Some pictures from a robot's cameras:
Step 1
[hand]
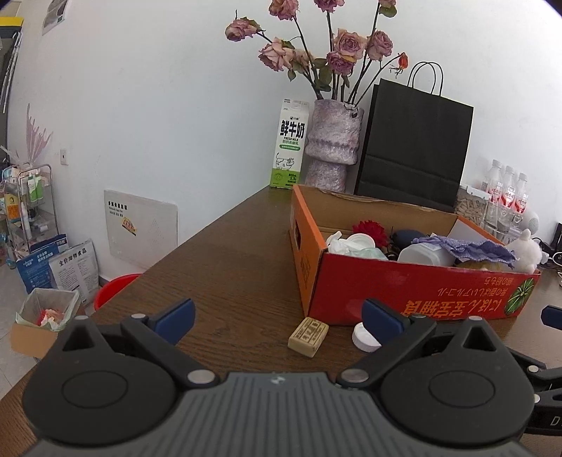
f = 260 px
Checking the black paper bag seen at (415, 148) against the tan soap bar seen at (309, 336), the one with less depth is the tan soap bar.
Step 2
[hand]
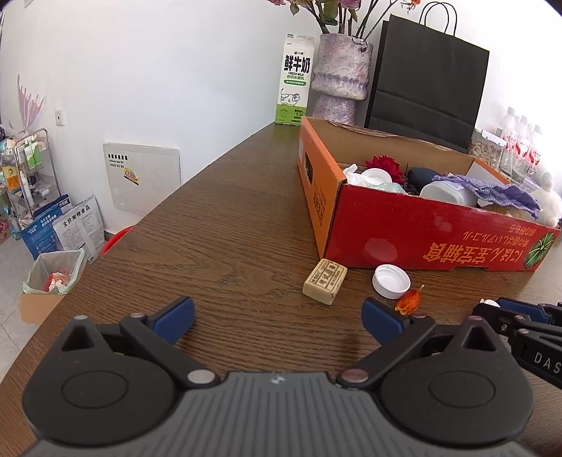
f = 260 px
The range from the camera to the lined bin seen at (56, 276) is 68.6 cm.
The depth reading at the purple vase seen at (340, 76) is 47.9 cm.
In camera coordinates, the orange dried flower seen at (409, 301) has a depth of 16.4 cm.
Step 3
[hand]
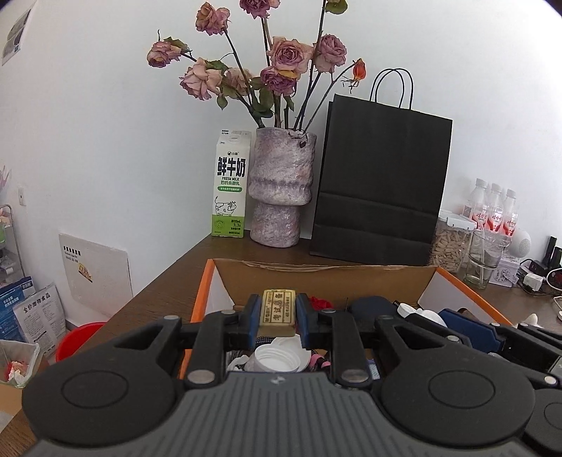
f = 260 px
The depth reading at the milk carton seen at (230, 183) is 54.0 cm.
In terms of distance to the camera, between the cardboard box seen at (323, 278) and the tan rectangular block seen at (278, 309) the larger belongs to the cardboard box.
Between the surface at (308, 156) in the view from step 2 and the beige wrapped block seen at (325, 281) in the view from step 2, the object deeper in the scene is the surface at (308, 156) in the view from step 2.
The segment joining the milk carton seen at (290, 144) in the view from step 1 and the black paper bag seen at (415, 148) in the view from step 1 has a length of 30.8 cm.
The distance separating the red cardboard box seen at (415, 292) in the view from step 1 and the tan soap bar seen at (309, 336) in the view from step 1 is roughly 9.9 cm.
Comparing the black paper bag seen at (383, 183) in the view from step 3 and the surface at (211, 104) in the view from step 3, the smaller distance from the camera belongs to the black paper bag seen at (383, 183) in the view from step 3.
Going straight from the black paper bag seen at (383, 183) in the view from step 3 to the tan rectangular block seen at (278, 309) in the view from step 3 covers 42.1 cm.
